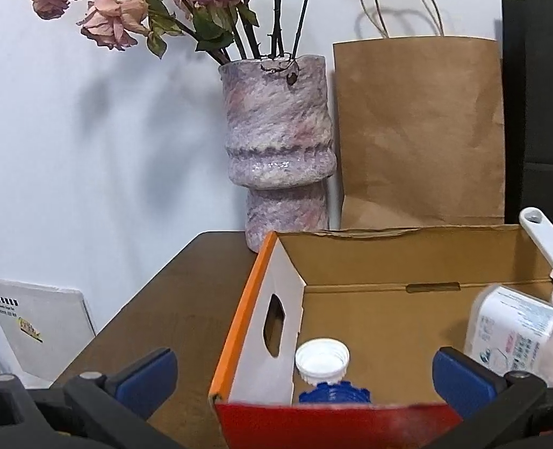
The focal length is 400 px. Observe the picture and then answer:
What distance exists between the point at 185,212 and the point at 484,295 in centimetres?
49.7

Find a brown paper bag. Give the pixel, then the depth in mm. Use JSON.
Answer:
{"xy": [418, 130], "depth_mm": 439}

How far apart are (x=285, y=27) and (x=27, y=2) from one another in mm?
532

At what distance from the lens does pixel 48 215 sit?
0.742 metres

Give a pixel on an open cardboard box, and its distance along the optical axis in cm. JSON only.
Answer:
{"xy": [364, 269], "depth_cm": 39.5}

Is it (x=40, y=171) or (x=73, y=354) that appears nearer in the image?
(x=40, y=171)

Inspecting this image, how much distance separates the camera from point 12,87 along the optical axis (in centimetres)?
65.7

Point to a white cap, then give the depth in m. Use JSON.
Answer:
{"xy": [322, 360], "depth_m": 0.287}

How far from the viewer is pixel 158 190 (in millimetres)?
646

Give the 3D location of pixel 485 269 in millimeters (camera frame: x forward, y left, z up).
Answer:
(377, -217, -45)

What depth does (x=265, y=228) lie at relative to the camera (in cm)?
48.8

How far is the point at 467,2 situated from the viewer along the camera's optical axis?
41.9cm

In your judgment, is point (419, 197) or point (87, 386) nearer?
point (87, 386)

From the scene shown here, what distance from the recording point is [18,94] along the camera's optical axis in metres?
0.659

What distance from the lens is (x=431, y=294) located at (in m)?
0.381

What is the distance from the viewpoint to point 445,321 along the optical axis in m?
0.336

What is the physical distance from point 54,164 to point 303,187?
52.2cm

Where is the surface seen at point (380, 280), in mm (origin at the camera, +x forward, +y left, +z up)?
(397, -106, -57)

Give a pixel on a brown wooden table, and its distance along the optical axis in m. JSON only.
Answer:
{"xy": [179, 291], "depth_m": 0.445}

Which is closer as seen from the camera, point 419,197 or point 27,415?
point 27,415

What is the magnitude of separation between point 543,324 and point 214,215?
0.508 meters
